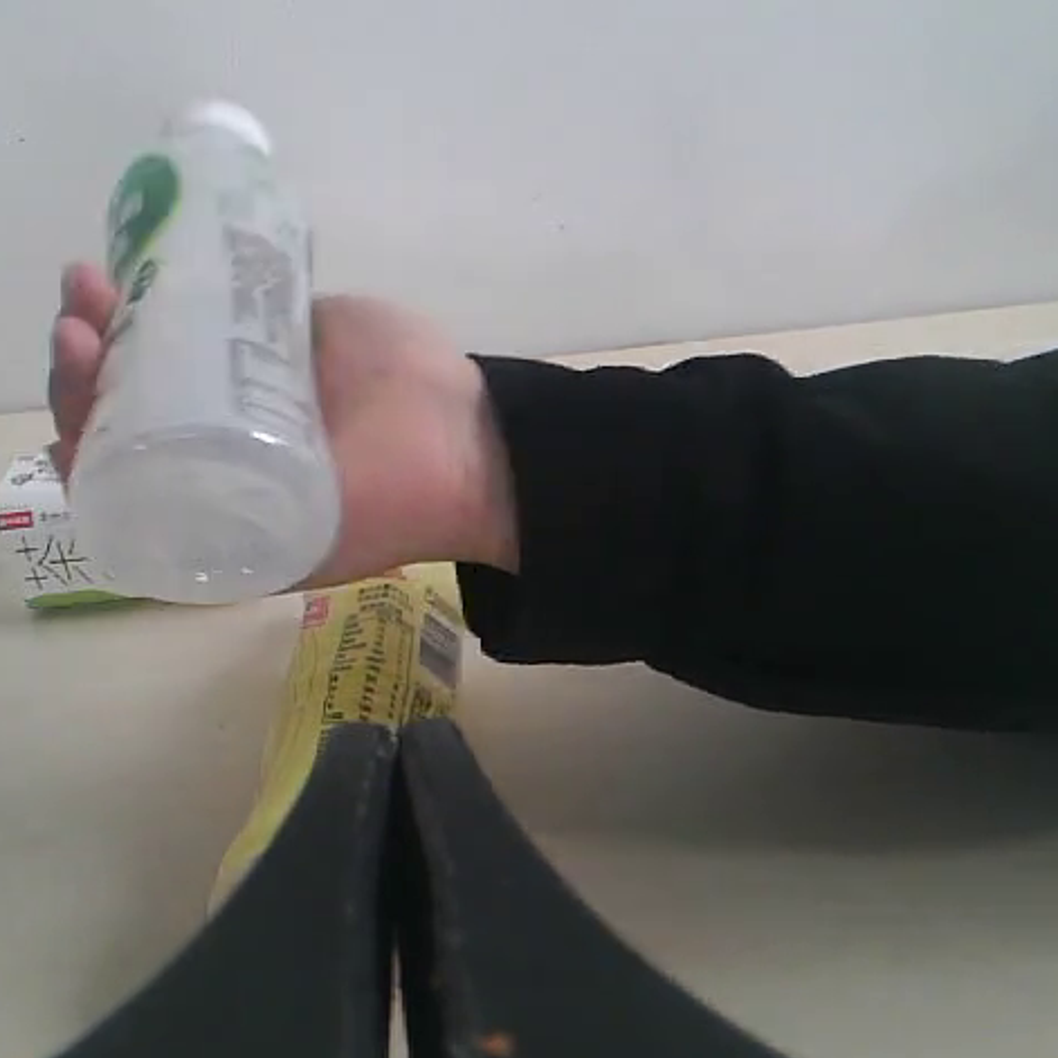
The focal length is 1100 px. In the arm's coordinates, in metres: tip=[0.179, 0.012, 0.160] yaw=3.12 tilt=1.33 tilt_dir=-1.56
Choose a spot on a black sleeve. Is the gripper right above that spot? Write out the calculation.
Black sleeve: pixel (865, 540)
Spot straight below the gripper: below the picture
Gap right in the picture ~ 0.108 m
Gap up in the picture ~ 0.134 m
Picture right, in the arm's axes = (cos(yaw), sin(yaw)) = (cos(3.12), sin(3.12)) = (-1.000, 0.022)
Picture up, in the arm's axes = (-sin(yaw), cos(yaw)) = (-0.022, -1.000)
Move = gap right * picture right + gap up * picture up = 0.108 * (-1.000, 0.022) + 0.134 * (-0.022, -1.000) = (-0.111, -0.132) m
New position = tip + move = (0.179, 0.012) + (-0.111, -0.132) = (0.068, -0.120) m
Distance to move = sqrt((-0.111)**2 + (-0.132)**2) = 0.172 m
Lined up (within 0.02 m)? 0.172 >= 0.02, so no
